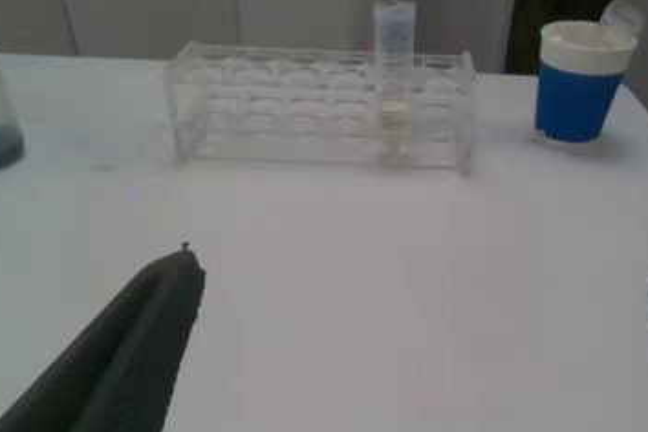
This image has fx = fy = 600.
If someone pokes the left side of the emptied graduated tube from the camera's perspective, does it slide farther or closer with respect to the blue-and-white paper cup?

closer

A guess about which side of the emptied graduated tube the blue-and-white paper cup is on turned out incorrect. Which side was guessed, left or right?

left

